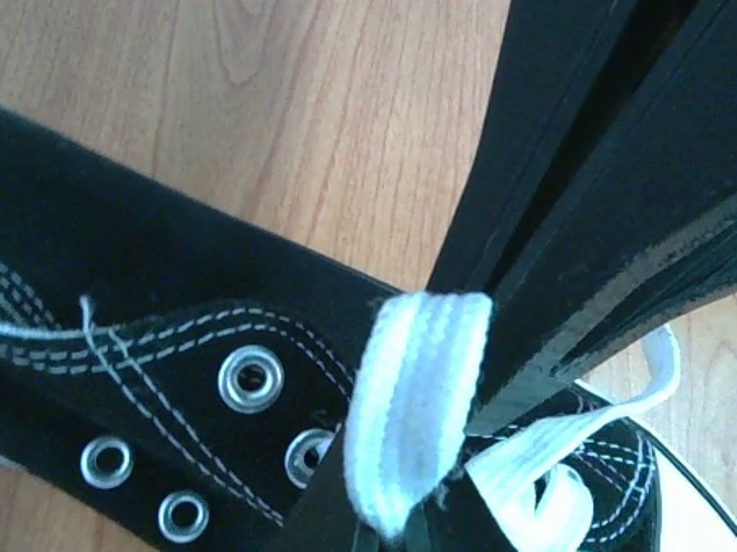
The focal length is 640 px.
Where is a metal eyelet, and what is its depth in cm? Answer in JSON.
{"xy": [102, 472], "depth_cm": 13.0}
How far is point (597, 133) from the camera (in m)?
0.073
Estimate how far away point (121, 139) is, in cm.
17.1
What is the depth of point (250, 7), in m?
0.201
